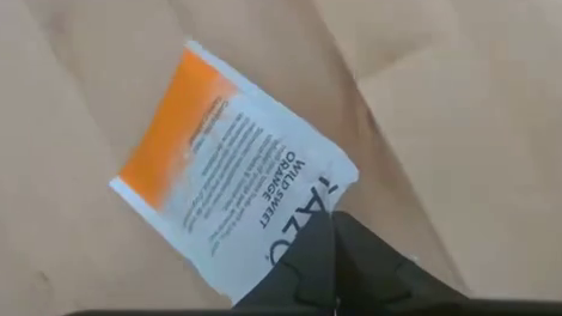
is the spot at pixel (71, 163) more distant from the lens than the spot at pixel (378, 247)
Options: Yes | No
Yes
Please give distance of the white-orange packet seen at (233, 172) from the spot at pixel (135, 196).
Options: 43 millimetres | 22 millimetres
43 millimetres
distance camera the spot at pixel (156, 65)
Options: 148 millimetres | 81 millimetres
148 millimetres
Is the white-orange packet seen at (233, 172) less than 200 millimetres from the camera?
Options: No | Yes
Yes
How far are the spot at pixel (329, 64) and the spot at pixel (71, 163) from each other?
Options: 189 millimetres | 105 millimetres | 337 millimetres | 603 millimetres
105 millimetres
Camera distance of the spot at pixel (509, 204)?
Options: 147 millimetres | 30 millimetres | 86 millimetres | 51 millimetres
147 millimetres
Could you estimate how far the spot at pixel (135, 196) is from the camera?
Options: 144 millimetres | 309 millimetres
144 millimetres
